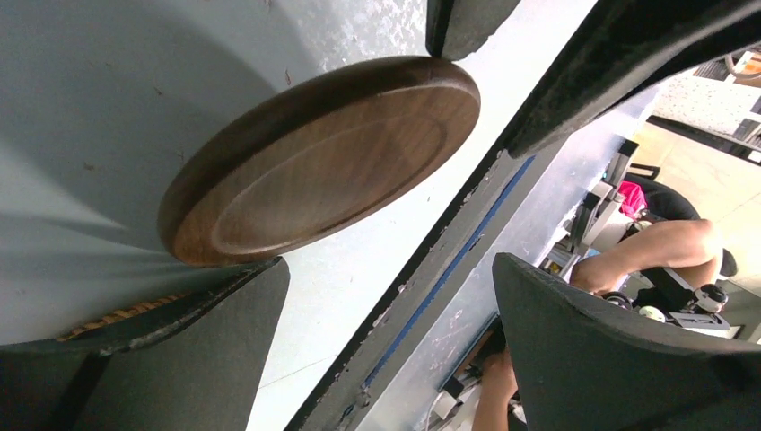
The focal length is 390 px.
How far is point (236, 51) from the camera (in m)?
0.094
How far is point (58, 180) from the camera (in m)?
0.080
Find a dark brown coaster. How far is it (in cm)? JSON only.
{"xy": [319, 162], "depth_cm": 8.6}
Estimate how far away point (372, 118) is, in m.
0.077
